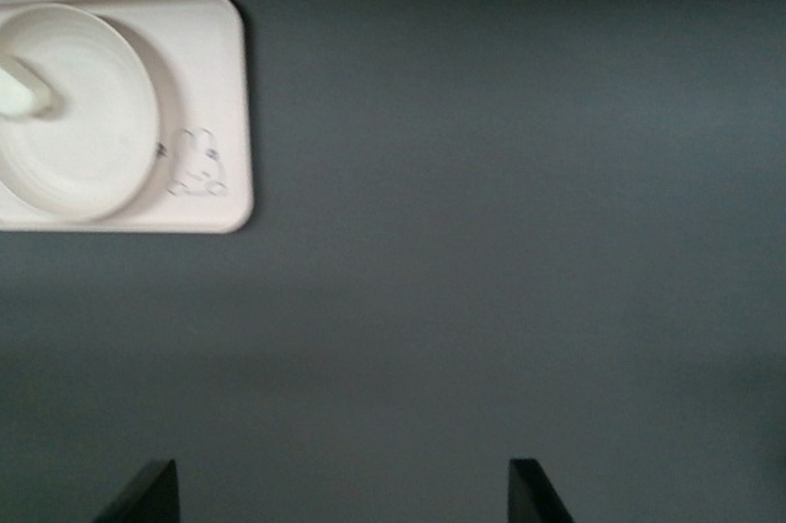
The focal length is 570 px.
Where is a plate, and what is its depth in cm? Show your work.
Pixel: (76, 160)
Endpoints: (32, 206), (99, 19)
Apparent span = √((99 − 32)² + (206 − 19)²) = 199 px
Physical span ≈ 19.6 cm
Distance = focal length × physical span / apparent span = 570 × 19.6 / 199 = 56.1 cm
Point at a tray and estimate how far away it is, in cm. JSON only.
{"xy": [185, 34], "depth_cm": 51.8}
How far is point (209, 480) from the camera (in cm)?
62.6
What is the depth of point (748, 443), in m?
0.542
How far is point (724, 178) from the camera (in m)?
0.489
